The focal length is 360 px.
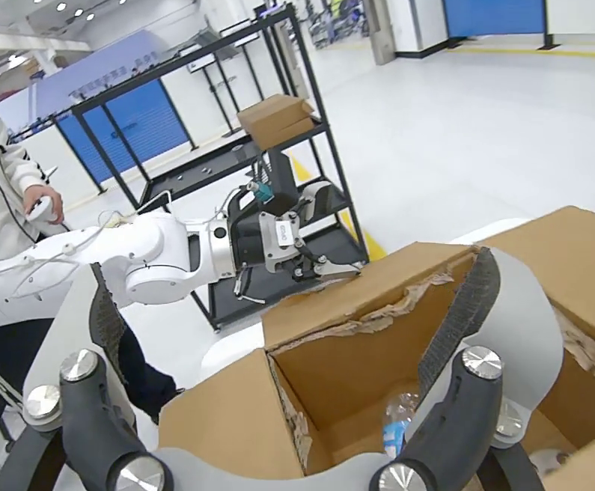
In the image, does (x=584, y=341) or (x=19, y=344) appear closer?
(x=584, y=341)

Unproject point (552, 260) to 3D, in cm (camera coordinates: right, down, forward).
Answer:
(22.3, 1.5, 32.0)

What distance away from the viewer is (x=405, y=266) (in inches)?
15.05

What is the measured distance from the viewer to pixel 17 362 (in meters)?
0.75

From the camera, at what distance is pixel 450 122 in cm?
255.9

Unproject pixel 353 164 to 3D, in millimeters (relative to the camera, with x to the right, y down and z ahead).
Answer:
(357, -551, 2581)

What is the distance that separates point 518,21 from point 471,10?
23.14 inches

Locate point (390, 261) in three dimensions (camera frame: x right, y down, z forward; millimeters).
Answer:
(95, 21, 400)

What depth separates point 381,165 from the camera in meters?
2.42

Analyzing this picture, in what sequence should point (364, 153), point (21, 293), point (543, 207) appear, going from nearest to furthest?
1. point (21, 293)
2. point (543, 207)
3. point (364, 153)

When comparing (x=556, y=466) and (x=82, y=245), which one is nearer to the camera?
(x=556, y=466)

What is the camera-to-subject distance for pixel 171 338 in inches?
69.03

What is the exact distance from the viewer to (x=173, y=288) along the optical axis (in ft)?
1.38

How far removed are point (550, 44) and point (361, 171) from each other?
7.135 ft

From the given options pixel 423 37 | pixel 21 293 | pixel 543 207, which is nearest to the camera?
pixel 21 293

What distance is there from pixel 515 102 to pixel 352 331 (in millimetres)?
2693

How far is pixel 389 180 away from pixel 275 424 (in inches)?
82.14

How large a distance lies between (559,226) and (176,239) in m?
0.41

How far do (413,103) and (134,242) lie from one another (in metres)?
3.15

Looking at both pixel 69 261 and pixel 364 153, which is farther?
pixel 364 153

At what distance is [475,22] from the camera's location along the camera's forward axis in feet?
11.78

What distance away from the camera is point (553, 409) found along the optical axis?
34.2cm

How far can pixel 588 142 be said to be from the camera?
1789 millimetres
